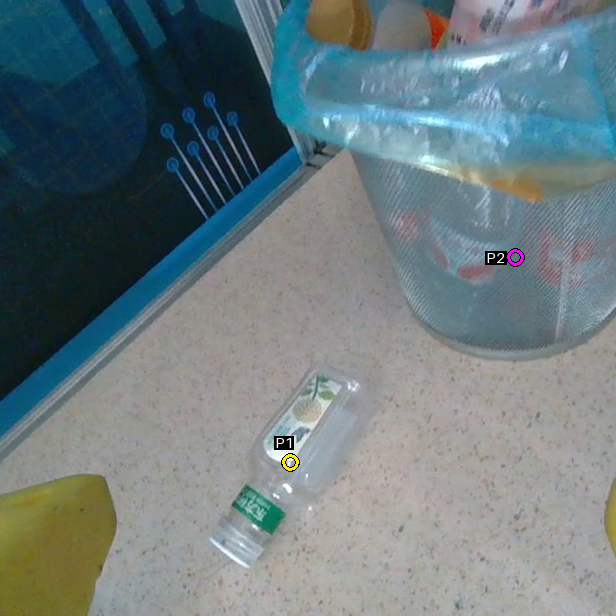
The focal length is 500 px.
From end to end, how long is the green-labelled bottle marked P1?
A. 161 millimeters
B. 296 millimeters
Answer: A
